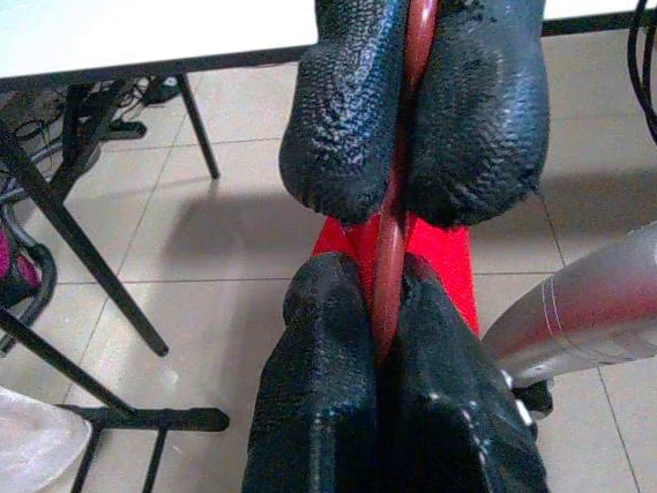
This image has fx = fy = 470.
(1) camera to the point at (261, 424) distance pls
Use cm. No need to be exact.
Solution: 6 cm.
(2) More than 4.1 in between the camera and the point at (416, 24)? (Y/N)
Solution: N
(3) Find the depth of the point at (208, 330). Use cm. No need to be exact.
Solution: Approximately 103 cm.
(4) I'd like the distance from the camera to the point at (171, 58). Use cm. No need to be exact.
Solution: 43 cm from the camera.
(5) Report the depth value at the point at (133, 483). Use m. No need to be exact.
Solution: Depth: 0.85 m.
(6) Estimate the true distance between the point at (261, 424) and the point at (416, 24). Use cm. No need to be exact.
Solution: Around 6 cm, point to point.
